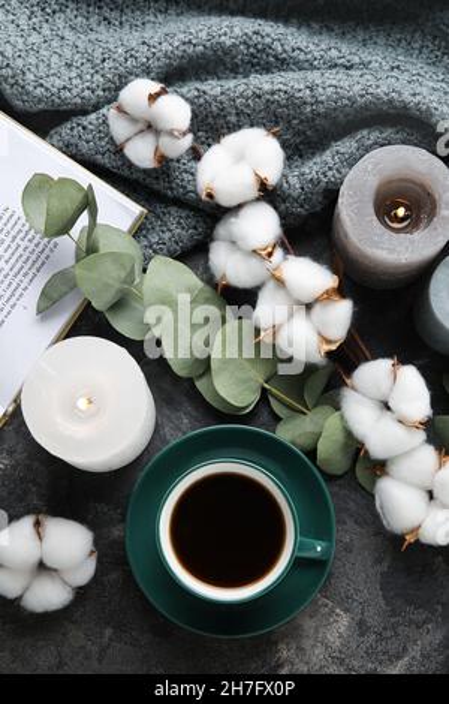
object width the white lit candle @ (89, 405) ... 8.2 centimetres
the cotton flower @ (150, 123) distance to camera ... 98.0 centimetres
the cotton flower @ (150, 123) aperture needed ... 5.6 centimetres
